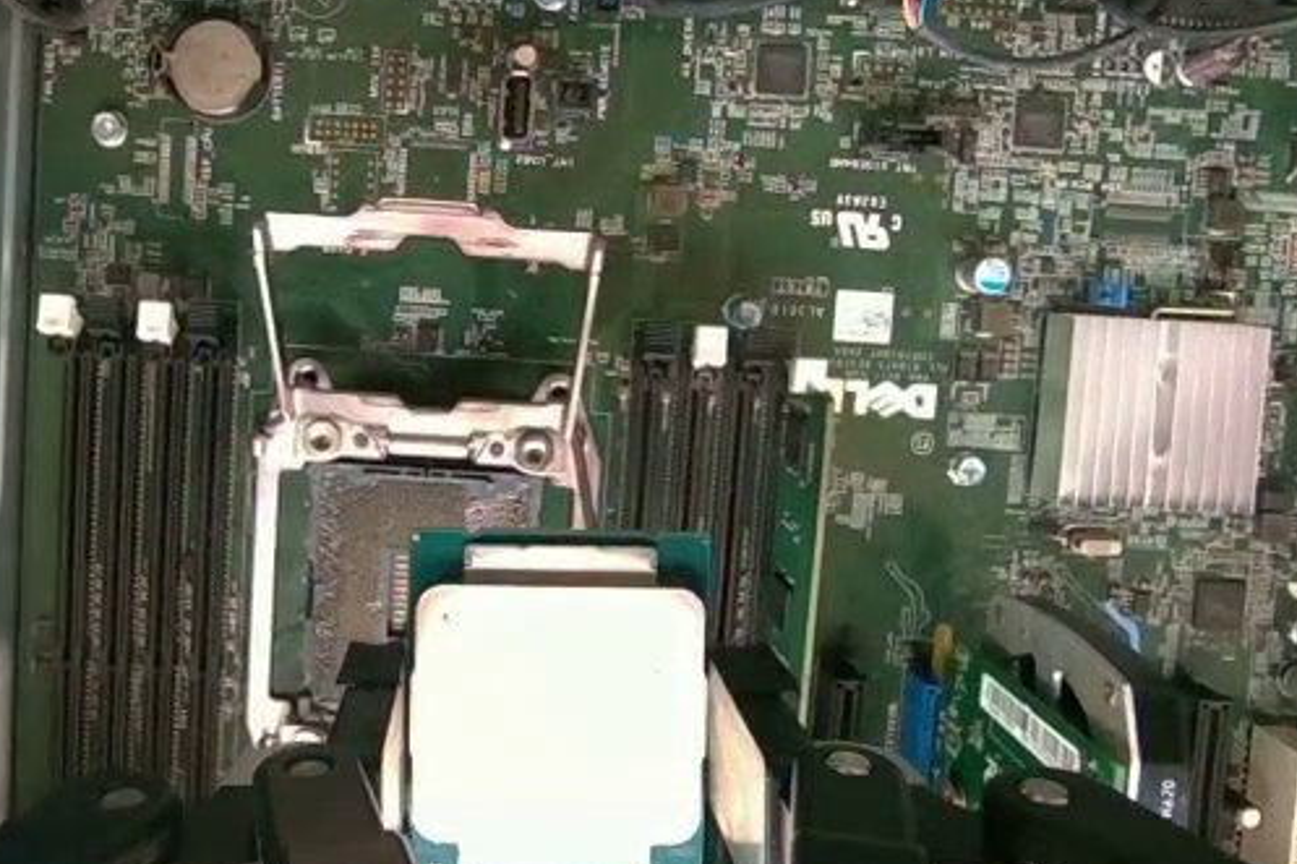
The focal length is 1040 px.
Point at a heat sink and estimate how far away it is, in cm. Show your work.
Pixel: (1157, 408)
Edge pixels: (1040, 411), (1262, 420)
Size in the image = √((1262 - 1040)² + (420 - 411)²) = 222 px
Real size ≈ 4.7 cm
Distance = focal length · real size / size in the image = 1040 · 4.7 / 222 = 22.0 cm
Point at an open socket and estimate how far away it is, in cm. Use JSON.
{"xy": [387, 552], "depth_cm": 22.9}
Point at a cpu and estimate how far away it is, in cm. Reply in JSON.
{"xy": [559, 726], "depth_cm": 14.4}
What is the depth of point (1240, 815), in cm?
23.4
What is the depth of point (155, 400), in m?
0.231
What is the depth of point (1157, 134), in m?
0.231
